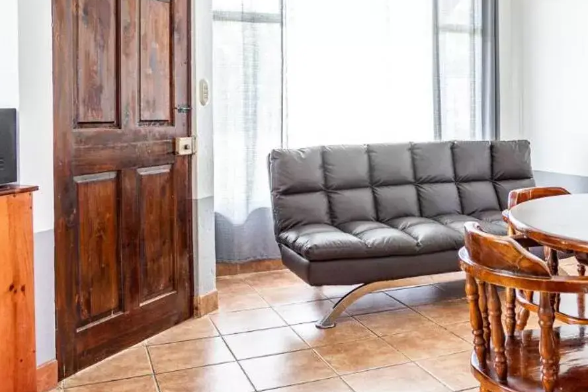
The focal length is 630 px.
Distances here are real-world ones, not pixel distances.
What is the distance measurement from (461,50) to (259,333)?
2.69 metres

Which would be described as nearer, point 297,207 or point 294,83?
point 297,207

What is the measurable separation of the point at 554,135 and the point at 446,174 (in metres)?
1.09

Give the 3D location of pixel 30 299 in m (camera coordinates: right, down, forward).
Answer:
(-0.97, 0.37, 2.59)

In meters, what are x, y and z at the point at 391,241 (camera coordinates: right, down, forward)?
(0.53, 0.23, 3.34)

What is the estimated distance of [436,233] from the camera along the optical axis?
3.44 meters

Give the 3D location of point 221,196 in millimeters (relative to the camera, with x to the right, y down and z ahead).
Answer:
(-446, -12, 4250)

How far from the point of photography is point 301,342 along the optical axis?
3146 millimetres

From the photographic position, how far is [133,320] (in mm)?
3186

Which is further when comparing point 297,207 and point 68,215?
point 297,207

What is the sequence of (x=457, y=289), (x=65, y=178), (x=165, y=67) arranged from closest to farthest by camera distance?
(x=65, y=178) < (x=165, y=67) < (x=457, y=289)

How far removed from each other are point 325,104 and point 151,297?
6.06 feet

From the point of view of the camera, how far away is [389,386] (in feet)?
8.58

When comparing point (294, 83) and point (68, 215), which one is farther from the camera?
point (294, 83)

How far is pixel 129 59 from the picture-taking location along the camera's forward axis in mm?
3045

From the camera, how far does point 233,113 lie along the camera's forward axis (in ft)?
13.7

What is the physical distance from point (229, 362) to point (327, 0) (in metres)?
2.58

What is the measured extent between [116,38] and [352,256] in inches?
60.9

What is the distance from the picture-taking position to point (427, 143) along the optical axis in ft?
13.6

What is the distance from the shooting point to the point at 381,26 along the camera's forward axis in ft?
14.7

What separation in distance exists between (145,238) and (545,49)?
3222mm

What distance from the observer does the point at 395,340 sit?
10.3 ft

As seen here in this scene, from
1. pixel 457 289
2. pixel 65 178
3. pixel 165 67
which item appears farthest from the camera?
pixel 457 289
